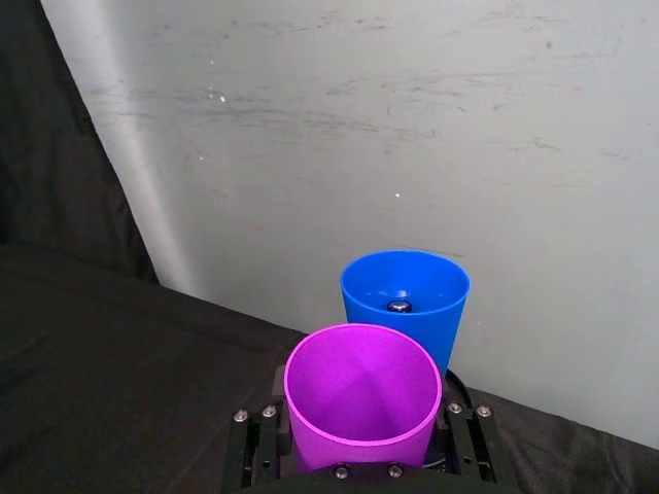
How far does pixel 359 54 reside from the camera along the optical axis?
552 millimetres

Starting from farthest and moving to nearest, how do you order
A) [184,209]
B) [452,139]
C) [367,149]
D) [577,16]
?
[184,209] > [367,149] > [452,139] > [577,16]

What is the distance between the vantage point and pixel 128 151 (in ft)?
2.85

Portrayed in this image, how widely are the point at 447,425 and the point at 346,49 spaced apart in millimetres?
538

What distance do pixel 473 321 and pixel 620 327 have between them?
203 millimetres

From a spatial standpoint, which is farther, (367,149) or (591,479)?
(367,149)

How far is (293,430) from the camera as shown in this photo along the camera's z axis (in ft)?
0.43

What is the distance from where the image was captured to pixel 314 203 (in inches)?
28.07

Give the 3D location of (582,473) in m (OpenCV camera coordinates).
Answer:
(0.180, 0.161, 0.285)

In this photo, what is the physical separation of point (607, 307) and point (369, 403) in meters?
0.55

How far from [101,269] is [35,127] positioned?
1.099 ft

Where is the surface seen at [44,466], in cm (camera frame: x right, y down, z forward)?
(-22.7, 17.6, 32.2)

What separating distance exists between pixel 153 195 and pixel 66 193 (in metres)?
0.18

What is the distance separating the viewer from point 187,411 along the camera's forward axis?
1.174 feet

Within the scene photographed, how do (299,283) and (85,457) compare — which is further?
(299,283)

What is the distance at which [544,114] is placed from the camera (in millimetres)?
483

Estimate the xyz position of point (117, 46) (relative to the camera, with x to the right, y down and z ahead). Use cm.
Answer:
(-39.5, -37.7, 75.4)

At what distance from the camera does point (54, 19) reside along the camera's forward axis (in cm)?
70.0

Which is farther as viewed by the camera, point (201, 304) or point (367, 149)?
point (367, 149)

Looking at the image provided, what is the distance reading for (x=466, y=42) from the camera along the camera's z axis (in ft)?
1.59

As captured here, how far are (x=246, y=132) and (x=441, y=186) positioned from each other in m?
0.35

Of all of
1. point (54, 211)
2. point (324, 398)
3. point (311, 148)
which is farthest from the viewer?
point (54, 211)

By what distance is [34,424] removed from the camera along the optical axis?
1.173 feet
